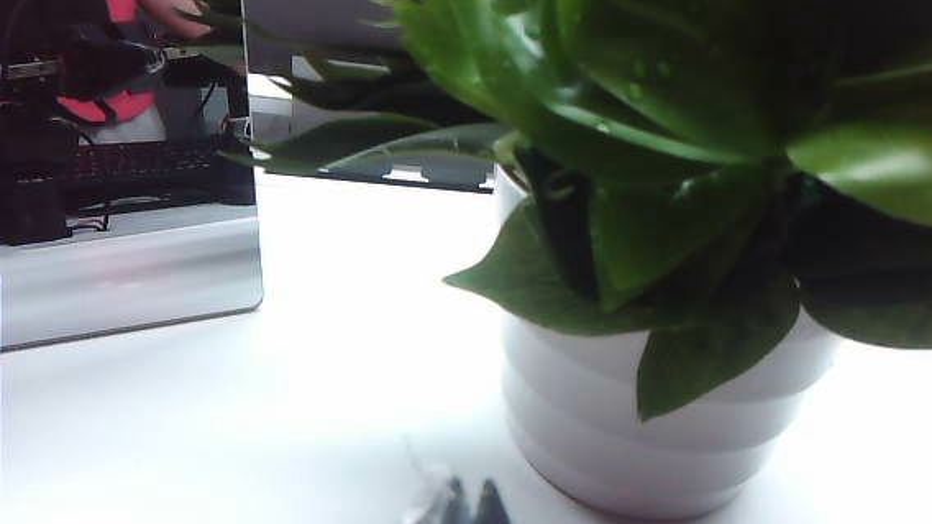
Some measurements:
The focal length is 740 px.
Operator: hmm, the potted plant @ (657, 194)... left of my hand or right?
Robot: right
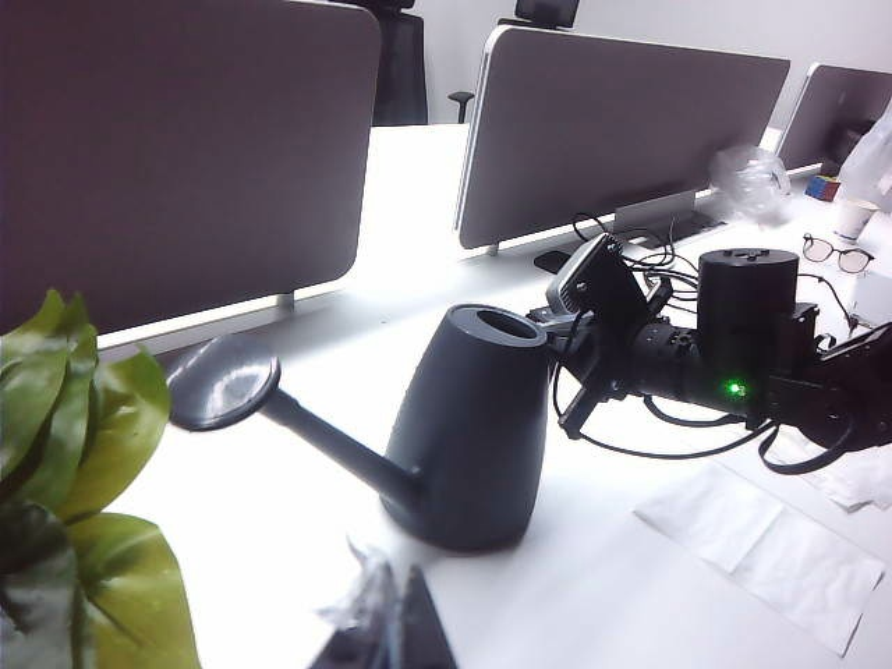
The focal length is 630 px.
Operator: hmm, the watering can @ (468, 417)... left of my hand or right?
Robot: right
